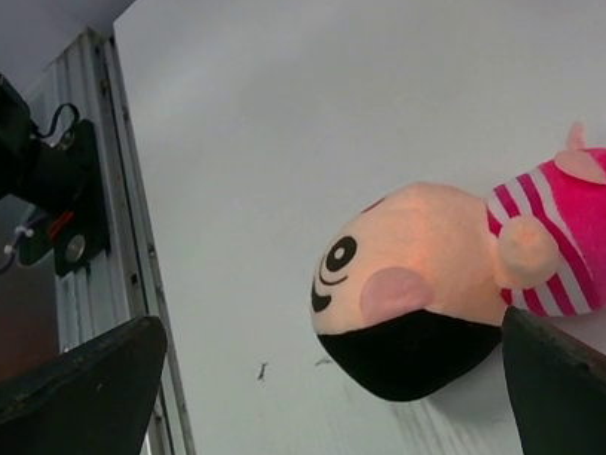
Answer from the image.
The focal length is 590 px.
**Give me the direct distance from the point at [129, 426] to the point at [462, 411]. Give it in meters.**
roughly 0.222 m

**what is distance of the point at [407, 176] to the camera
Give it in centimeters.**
roughly 39.3 cm

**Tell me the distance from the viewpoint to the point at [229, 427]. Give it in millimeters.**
roughly 399 mm

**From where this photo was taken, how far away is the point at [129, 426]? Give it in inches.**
roughly 5.0 in

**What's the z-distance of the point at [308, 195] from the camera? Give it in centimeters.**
roughly 44.4 cm

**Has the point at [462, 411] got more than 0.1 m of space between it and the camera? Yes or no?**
yes

